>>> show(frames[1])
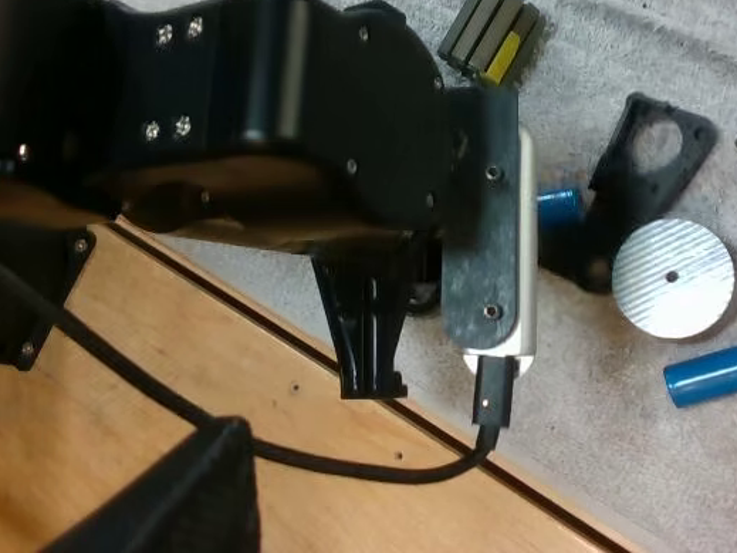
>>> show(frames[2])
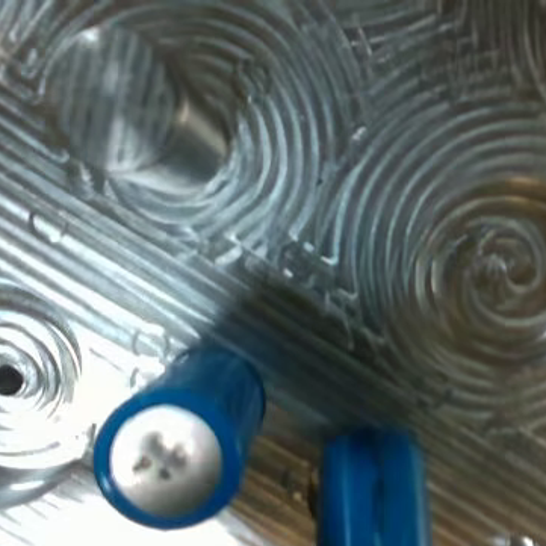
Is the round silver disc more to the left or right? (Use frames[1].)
right

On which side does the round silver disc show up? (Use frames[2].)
left

